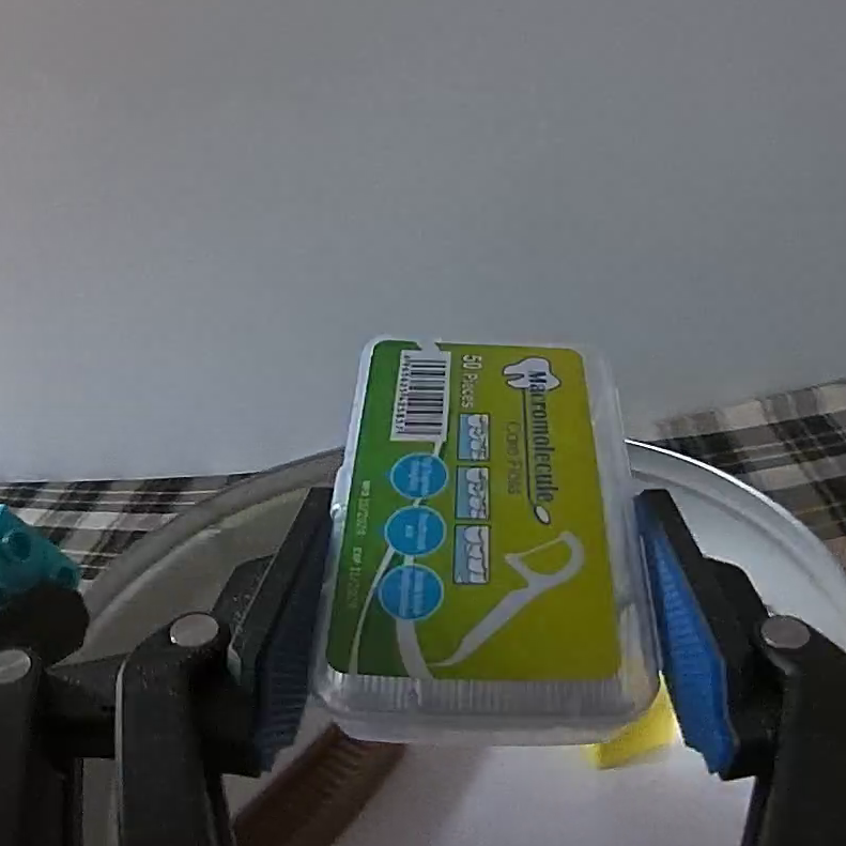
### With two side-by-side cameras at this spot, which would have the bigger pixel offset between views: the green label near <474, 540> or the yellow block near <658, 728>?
the green label

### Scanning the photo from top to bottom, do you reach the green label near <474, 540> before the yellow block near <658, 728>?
yes

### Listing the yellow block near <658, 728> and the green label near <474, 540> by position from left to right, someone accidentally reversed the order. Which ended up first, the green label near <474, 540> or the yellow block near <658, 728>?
the yellow block

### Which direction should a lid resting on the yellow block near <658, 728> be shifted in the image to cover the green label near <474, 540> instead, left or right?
left

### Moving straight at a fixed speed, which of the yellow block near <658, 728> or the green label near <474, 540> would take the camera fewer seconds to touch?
the green label

